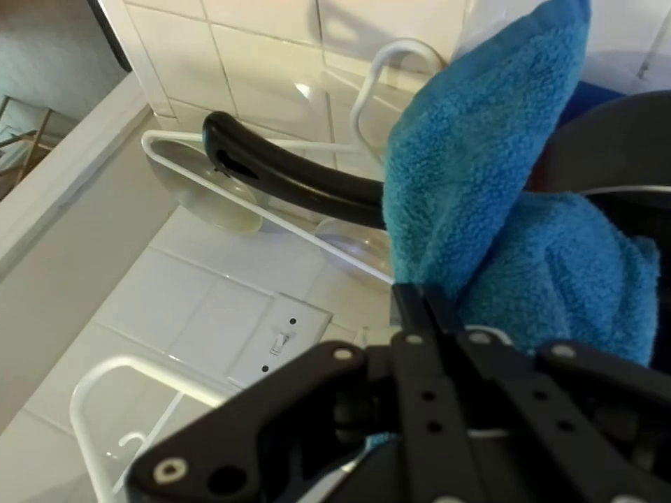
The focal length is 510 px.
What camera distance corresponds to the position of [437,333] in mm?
139

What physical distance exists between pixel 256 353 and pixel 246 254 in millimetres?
133

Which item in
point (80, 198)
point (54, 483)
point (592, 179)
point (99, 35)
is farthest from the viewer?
point (99, 35)

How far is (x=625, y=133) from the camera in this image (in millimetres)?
254

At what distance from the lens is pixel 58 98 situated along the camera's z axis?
3.029 meters

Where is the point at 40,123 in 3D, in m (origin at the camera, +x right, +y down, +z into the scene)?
(-1.942, -0.844, 3.351)

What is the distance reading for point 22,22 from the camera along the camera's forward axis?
8.438 feet

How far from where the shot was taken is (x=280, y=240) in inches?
25.07

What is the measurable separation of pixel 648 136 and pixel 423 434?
22.4cm

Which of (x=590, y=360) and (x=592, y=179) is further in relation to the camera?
(x=592, y=179)

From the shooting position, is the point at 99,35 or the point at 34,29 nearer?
the point at 99,35

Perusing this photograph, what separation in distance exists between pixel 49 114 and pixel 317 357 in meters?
3.719

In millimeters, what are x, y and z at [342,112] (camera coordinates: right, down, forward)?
(7, -129, 474)

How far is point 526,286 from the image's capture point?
0.508ft

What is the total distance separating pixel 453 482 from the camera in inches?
2.91

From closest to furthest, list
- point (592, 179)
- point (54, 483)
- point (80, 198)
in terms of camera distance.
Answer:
point (592, 179)
point (54, 483)
point (80, 198)

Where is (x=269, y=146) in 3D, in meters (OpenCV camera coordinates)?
(-0.037, -0.059, 0.288)

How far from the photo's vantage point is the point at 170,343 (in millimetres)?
573

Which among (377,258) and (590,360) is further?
(377,258)

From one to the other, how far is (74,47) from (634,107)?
9.358 ft

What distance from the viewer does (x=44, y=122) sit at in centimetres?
326.7

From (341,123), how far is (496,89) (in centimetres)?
34.1

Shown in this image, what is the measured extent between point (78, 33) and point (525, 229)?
2.792m
